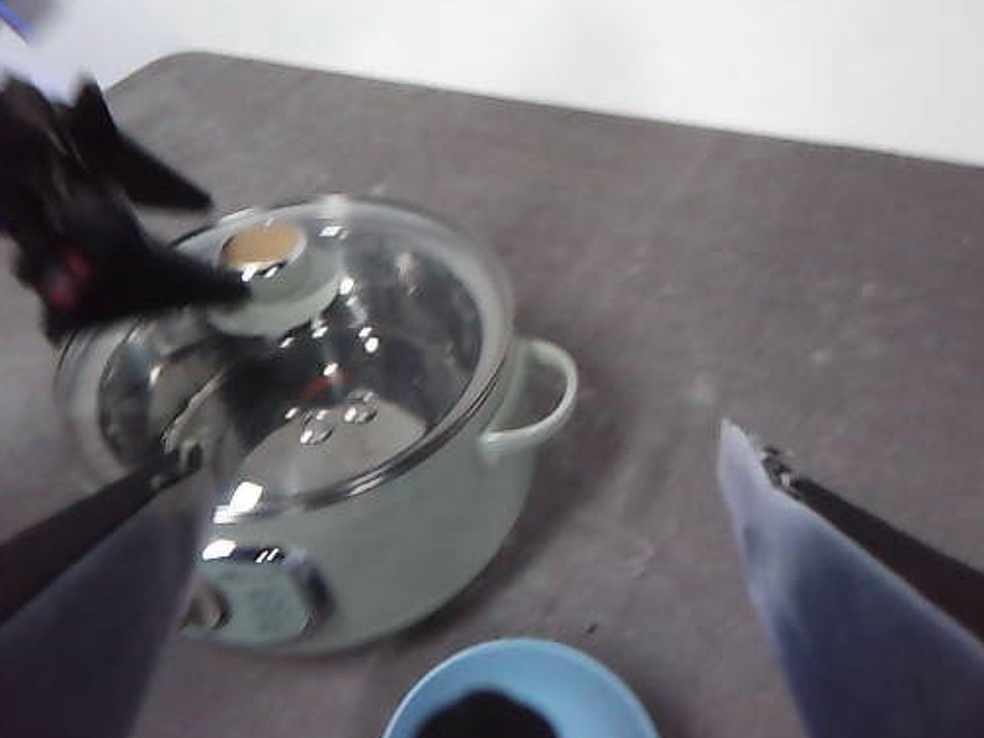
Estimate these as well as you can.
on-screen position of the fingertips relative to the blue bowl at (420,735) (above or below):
Above.
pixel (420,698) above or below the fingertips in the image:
Below.
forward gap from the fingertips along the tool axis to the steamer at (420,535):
0.228m.
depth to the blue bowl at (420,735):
0.394m.
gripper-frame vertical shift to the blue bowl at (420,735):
Down by 0.252m.
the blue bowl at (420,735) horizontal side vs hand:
Left.
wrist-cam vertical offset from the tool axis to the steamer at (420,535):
Down by 0.181m.
